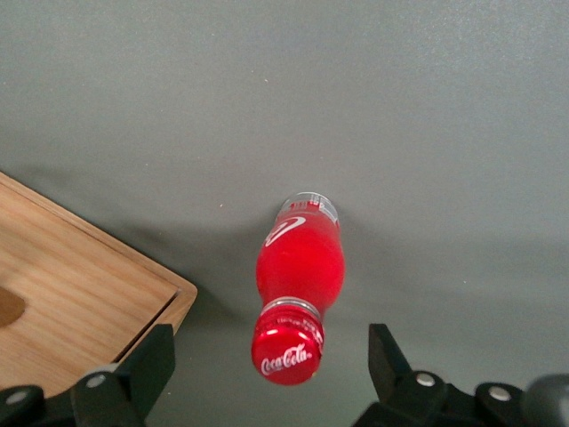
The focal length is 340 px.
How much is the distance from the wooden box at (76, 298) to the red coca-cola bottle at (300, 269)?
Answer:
16.4 cm
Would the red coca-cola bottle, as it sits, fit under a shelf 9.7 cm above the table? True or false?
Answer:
False
